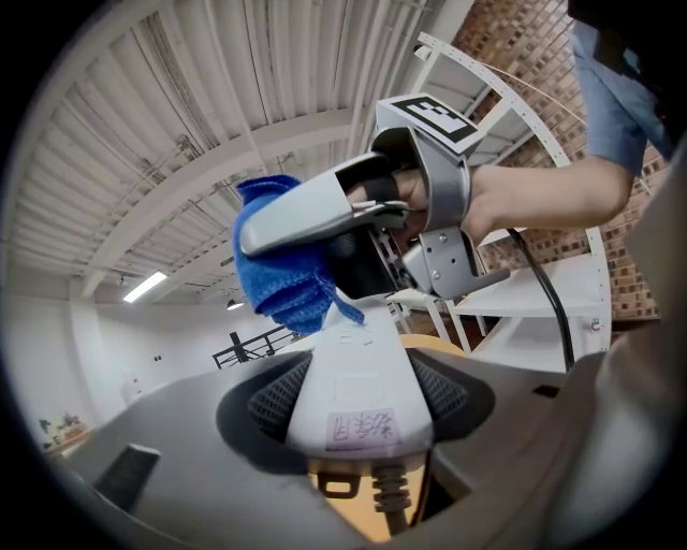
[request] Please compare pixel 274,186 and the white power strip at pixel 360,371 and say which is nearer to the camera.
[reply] The white power strip at pixel 360,371, it seems.
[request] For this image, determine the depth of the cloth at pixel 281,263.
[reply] I'd say 10 cm.
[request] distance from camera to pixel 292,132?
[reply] The depth is 123 cm.
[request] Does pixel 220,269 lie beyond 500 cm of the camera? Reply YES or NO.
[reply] NO
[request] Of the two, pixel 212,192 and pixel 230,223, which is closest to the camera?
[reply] Pixel 212,192 is closest.
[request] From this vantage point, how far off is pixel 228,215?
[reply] Approximately 208 cm.
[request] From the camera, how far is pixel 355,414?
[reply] I'd estimate 4 cm.
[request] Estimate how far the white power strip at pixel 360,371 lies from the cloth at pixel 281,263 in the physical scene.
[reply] It's about 8 cm.
